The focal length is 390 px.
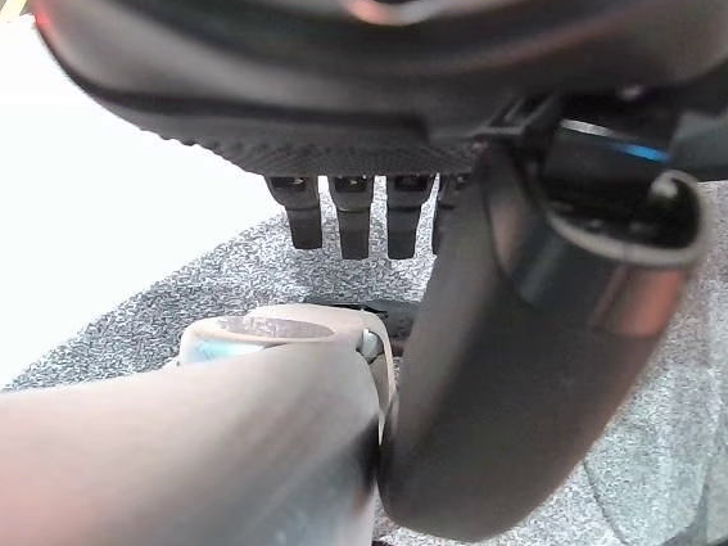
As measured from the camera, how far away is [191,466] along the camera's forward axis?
0.201 feet

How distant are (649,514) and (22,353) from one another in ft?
2.603

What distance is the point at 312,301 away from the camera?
481 mm

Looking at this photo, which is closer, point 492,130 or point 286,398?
point 492,130

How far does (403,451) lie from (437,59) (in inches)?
2.90

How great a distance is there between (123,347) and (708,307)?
30.00 inches

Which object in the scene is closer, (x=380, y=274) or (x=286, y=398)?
(x=286, y=398)

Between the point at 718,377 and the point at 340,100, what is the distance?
696 mm

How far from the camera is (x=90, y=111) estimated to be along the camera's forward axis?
1.603 feet

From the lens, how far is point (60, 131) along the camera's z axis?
48.2 centimetres

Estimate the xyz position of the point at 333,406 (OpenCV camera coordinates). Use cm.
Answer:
(-0.7, 3.3, 9.5)

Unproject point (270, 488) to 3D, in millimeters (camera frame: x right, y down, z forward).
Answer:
(-16, 36, 66)

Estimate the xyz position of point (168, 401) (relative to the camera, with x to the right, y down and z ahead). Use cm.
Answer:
(-3.8, 2.5, 7.7)

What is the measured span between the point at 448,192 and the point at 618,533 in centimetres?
58.3

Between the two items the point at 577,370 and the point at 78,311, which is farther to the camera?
the point at 78,311

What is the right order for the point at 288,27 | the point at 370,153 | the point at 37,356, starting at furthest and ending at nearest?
1. the point at 37,356
2. the point at 370,153
3. the point at 288,27

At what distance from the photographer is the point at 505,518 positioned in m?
0.084

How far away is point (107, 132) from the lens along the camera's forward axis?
19.16 inches

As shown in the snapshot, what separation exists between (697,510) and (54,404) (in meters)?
0.721

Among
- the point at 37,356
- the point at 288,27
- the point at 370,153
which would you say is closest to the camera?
the point at 288,27

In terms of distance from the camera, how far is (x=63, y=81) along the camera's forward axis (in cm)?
49.2

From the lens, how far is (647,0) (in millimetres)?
40

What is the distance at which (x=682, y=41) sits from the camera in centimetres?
4.4
